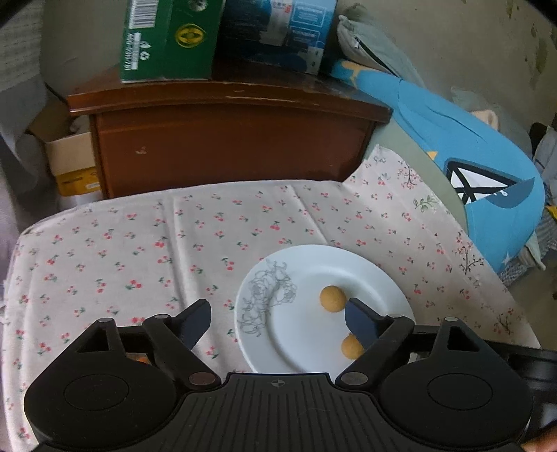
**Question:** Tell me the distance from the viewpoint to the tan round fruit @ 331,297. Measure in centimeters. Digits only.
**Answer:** 25.6

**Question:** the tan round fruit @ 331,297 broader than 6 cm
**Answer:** no

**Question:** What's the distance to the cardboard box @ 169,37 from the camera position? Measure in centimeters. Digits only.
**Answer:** 20.2

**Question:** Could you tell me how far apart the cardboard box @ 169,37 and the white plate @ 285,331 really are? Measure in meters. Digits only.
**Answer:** 0.341

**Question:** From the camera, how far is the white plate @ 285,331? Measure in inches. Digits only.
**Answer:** 9.5

